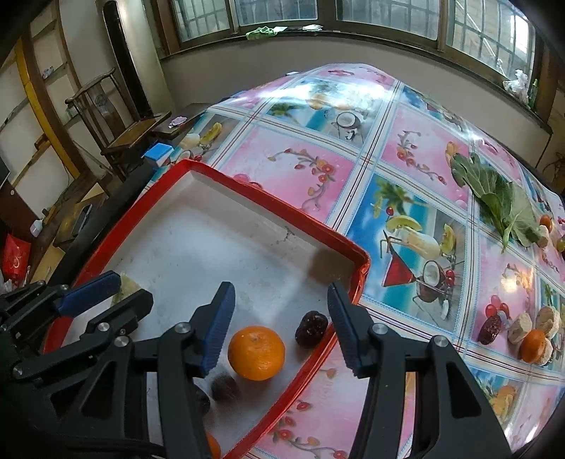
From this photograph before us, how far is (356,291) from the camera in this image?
0.408ft

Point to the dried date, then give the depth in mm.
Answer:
(311,327), 126 mm

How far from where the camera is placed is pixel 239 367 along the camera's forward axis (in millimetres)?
106

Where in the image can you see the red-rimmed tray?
(278, 208)

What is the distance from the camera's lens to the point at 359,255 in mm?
140

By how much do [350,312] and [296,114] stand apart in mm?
229

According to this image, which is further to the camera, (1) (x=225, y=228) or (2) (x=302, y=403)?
(1) (x=225, y=228)

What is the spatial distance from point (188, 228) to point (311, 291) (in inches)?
4.78

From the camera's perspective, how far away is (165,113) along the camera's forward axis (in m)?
1.133

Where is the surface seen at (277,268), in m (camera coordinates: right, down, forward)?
(-0.002, 0.027, 0.163)

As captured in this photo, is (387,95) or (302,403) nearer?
(302,403)

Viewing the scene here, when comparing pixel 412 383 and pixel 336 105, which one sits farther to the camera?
pixel 336 105

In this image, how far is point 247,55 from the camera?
37.93 inches

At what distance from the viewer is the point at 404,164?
202 millimetres

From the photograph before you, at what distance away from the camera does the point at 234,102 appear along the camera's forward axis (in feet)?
0.831

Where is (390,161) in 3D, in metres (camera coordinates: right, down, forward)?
(0.119, -0.077, 0.204)

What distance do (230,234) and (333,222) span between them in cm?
8.9

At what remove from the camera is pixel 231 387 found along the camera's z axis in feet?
0.386

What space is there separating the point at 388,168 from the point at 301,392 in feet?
0.702
